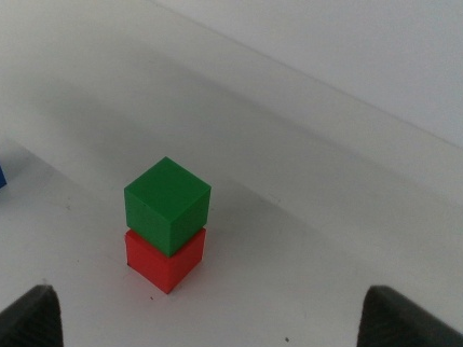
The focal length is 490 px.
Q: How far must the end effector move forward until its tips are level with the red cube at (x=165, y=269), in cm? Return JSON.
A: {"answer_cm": 25.9}
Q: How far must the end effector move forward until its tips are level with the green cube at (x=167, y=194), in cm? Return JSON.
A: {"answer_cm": 24.7}
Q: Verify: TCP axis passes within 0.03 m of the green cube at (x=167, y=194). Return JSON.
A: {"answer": false}
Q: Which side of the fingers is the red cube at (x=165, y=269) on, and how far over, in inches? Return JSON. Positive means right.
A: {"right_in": -0.9}
